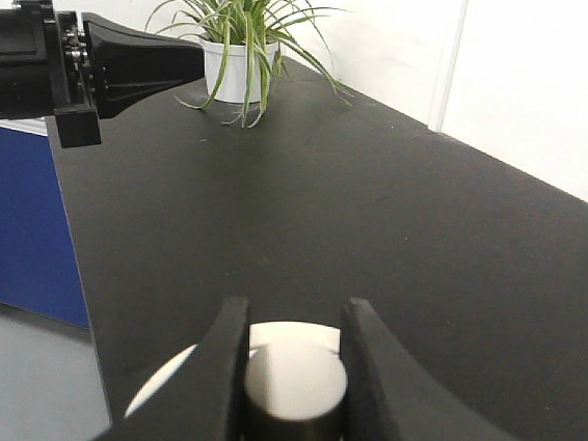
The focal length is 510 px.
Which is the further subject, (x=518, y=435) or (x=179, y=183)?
(x=179, y=183)

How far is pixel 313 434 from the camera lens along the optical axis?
104 millimetres

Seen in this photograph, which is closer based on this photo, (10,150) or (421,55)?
(421,55)

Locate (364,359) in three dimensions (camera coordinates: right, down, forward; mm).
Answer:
(13, 26, 94)

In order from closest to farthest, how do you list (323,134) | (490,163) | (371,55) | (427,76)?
(490,163), (323,134), (427,76), (371,55)

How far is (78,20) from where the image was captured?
0.348 meters

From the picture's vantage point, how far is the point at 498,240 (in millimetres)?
690

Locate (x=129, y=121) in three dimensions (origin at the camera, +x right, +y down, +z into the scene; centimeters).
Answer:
(-32.3, -19.4, 99.5)

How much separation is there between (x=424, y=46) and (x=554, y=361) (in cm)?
76.9

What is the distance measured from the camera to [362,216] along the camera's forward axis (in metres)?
0.727

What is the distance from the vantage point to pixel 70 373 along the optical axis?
1422mm

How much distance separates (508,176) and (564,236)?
0.198 m

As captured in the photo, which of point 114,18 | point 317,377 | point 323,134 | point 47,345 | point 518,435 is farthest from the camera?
point 47,345

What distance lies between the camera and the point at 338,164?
886 millimetres

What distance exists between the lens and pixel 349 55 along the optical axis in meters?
1.318

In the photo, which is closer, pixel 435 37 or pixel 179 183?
pixel 179 183

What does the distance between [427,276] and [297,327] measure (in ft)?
1.558

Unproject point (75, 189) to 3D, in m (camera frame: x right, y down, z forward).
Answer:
(-0.318, -0.045, 0.741)

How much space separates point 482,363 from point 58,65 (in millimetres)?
432

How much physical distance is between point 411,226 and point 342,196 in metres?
0.122

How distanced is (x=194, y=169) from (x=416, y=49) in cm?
58.2

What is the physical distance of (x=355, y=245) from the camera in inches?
25.90

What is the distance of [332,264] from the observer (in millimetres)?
617
